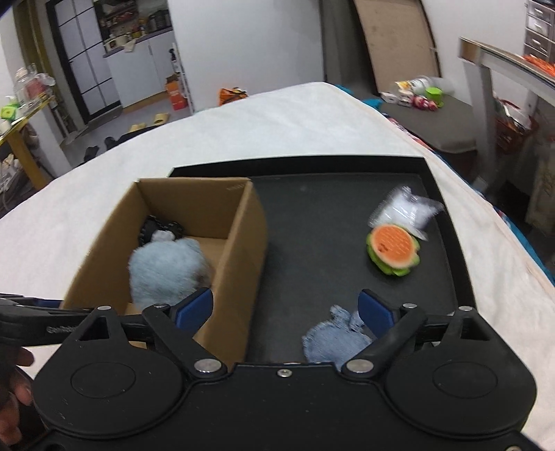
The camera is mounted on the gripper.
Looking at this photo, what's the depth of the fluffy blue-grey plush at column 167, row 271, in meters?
0.196

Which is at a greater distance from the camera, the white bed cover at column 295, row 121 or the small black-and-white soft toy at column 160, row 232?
white bed cover

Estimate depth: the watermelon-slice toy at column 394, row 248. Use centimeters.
24.4

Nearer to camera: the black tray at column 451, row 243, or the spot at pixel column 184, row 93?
black tray at column 451, row 243

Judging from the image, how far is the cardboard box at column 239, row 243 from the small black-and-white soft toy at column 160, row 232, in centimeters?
12.6

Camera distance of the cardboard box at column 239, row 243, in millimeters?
201

